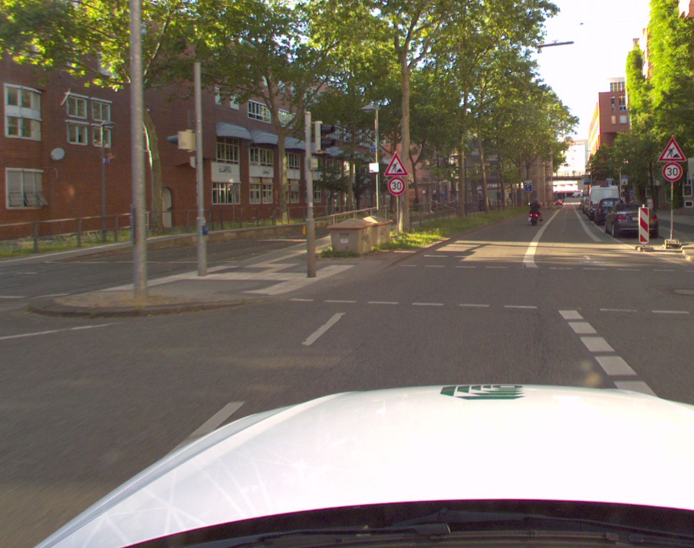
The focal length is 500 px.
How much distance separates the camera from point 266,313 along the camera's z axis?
24.7 ft

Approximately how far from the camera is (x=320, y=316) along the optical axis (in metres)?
7.12

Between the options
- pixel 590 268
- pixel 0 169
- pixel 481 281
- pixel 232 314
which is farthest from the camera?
pixel 0 169

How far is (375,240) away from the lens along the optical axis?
1502 cm

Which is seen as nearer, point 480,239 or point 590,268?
point 590,268

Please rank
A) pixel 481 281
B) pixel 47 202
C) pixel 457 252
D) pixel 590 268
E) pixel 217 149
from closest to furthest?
pixel 481 281
pixel 590 268
pixel 457 252
pixel 47 202
pixel 217 149

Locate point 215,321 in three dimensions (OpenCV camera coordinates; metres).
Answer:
(-1.56, 0.56, 7.30)

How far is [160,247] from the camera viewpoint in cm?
2122

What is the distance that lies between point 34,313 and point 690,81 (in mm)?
30912

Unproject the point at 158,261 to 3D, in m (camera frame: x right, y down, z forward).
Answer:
(-4.96, -0.46, 15.96)

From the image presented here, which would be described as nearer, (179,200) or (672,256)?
(672,256)

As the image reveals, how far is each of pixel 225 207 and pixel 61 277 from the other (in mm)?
38769

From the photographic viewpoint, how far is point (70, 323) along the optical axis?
7749 millimetres

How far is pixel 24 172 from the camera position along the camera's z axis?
3499 centimetres

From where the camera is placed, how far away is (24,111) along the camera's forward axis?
3483cm

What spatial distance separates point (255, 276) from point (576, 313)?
22.8ft

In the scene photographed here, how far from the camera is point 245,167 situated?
53572 mm

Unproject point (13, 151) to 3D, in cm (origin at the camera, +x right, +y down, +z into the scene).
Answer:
(-1876, -748, 3458)

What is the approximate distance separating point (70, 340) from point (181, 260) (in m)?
9.37

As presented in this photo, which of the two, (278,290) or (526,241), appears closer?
(278,290)

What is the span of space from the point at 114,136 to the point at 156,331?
3762 centimetres

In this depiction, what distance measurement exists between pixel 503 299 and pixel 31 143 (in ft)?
117

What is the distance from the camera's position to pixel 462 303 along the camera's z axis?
746 cm
